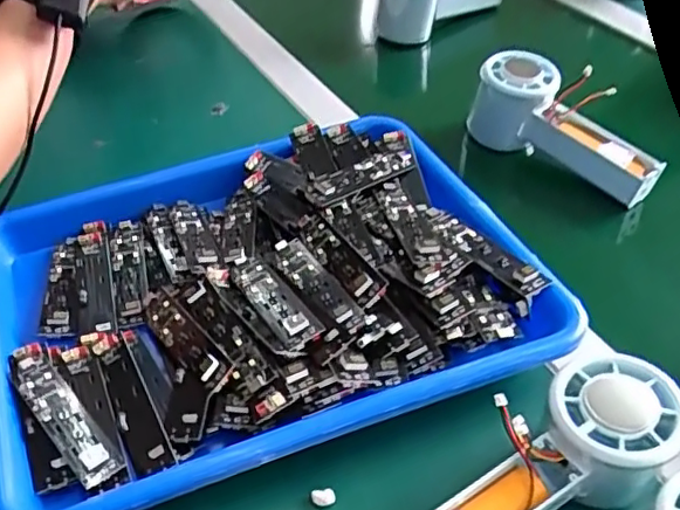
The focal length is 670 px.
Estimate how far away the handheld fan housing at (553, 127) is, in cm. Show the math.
Edges: (478, 83), (666, 163)
Physical span ≈ 15.7 cm
Apparent span = √((666 - 478)² + (163 - 83)²) = 204 px
Depth = focal length × physical span / apparent span = 670 × 15.7 / 204 = 51.6 cm
